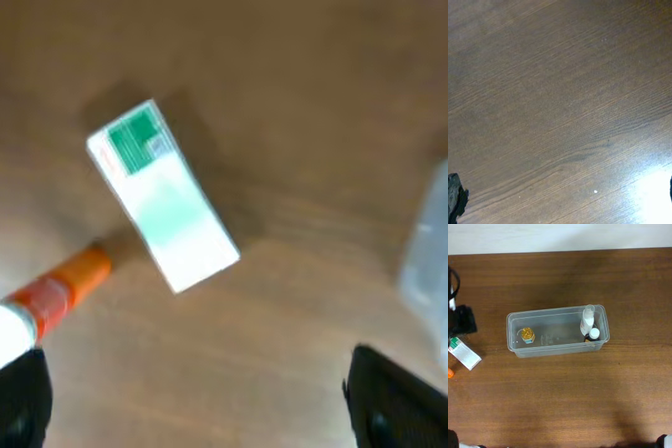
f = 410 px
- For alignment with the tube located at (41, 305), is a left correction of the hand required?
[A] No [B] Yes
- B
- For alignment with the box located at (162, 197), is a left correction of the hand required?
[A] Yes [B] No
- A
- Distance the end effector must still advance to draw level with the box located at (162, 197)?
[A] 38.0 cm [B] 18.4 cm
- B
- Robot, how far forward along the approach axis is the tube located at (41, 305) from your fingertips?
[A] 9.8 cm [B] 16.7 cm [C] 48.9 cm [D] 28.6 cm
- A
